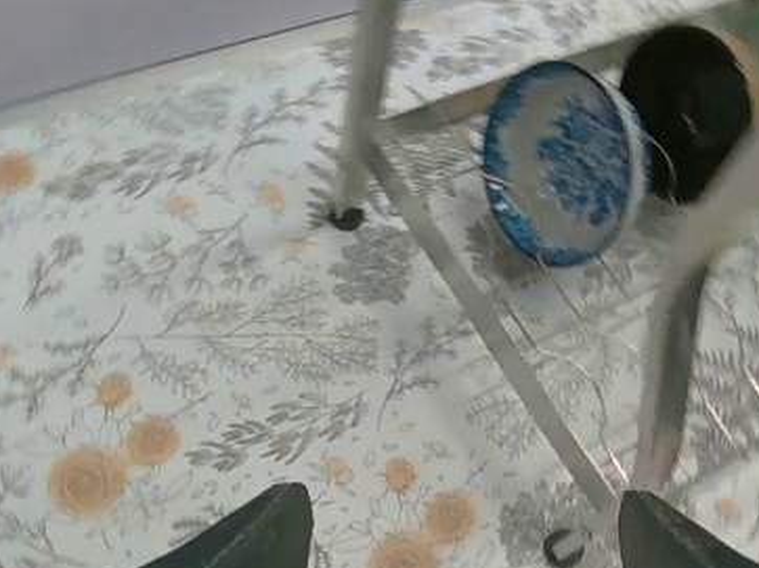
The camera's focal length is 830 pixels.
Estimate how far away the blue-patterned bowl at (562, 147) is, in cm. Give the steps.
Physical size ≈ 12.0 cm
Opposite edges: (565, 63), (565, 265)
Apparent size = 265 − 63 = 202 px
Distance from the camera = focal length × physical size ÷ apparent size = 830 × 12.0 ÷ 202 = 49.3 cm
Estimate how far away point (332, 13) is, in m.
0.623
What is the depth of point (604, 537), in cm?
49.6
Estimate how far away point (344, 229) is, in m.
0.547
